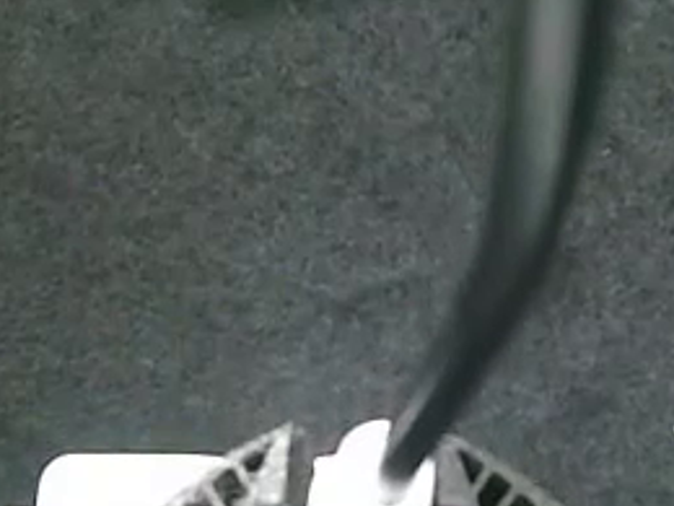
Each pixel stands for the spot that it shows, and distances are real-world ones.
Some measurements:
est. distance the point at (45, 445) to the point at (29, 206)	1.3 inches
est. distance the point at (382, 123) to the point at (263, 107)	0.7 inches
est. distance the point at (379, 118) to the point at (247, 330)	1.4 inches
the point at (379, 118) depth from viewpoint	6.4 inches
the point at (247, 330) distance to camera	6.2 inches
